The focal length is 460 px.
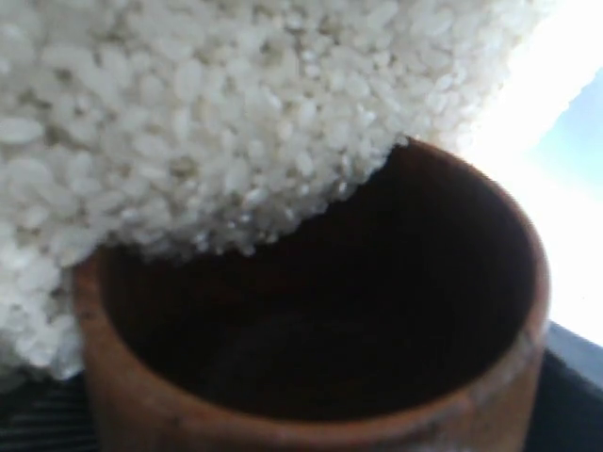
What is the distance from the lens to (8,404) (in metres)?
0.068

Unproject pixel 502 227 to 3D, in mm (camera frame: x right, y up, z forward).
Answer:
(38, -4, 89)

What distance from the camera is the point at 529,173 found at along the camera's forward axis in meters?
0.562

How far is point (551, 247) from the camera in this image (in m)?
0.565

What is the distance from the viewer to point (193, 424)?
0.057 meters

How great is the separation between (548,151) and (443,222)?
522 millimetres

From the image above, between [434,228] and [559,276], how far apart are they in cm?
54.8

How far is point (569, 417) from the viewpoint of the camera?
0.074 m

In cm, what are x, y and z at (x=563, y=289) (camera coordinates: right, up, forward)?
(31.7, -10.0, 56.6)

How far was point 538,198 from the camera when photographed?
22.16 inches

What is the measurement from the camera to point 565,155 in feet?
1.776

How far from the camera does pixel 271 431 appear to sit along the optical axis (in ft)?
0.184

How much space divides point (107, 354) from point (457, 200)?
0.071 meters

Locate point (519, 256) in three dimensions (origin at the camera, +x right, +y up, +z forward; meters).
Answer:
(0.039, -0.009, 0.084)

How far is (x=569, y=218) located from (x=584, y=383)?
55.2cm

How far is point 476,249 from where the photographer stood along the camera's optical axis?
0.096m
